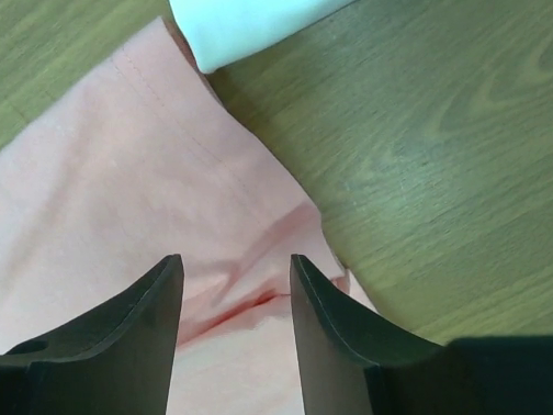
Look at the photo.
Depth order question: does the surface at (156, 71) come after the surface at (227, 237) going away from the camera?
nope
Am I right that the surface at (204, 285) is closer to the camera than the surface at (67, 90), or not?
nope
what is distance between the surface at (431, 67) and the surface at (67, 90)
(in centimetres) Leave out the unit.
15.4
Where along the depth axis is the surface at (185, 239), counting from the camera, in centimetres? Leave out the unit.
20.6
Distance from camera to the surface at (431, 67): does it exceed 40 cm?
nope
The surface at (227, 237) from the surface at (178, 202), distance, in centimetres? Leave out the unit.
2.9
